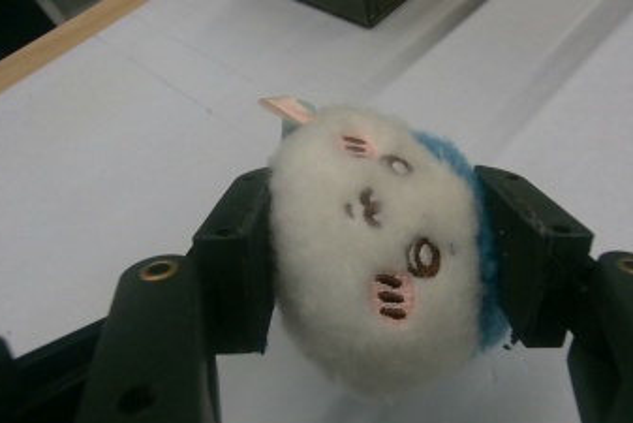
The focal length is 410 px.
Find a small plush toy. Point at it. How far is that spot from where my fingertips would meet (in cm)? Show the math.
Where the fingertips would meet: at (373, 208), depth ≈ 10.8 cm
Small plush toy: at (384, 247), depth ≈ 8.6 cm
Forward = object depth − fingertip depth = 8.6 − 10.8 = -2.2 cm
Right of the fingertips ≈ 0.1 cm
Down from the fingertips ≈ 0.9 cm
Total distance = √(forward² + right² + down²) = √((-2.2)² + 0.1² + 0.9²) = 2.4 cm
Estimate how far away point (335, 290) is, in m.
0.09
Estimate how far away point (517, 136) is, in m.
0.18
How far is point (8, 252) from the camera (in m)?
0.20
